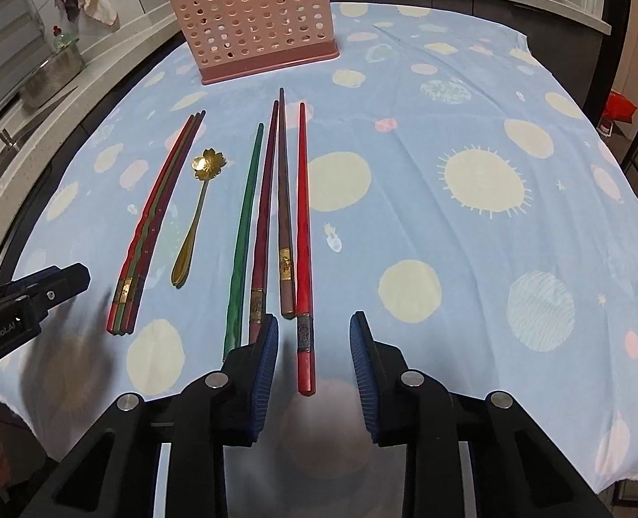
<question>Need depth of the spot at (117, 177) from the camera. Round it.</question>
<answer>Approx. 25 cm</answer>
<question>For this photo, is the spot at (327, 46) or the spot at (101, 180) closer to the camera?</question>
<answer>The spot at (101, 180)</answer>
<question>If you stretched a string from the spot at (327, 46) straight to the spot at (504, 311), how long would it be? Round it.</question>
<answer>Approx. 34 cm</answer>
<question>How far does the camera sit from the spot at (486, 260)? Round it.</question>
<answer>Approx. 15 cm</answer>
